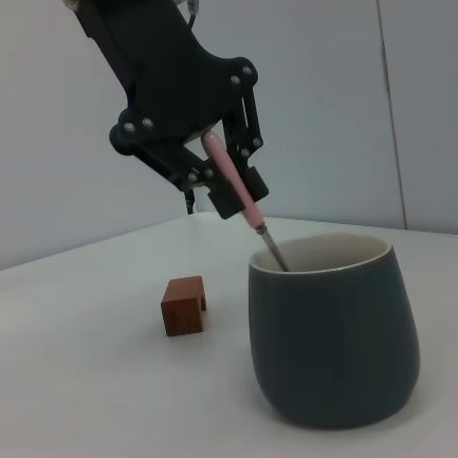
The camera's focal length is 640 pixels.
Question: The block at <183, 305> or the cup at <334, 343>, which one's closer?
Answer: It's the cup.

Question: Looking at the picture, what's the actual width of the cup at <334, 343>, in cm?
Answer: About 9.4 cm, judging by the image.

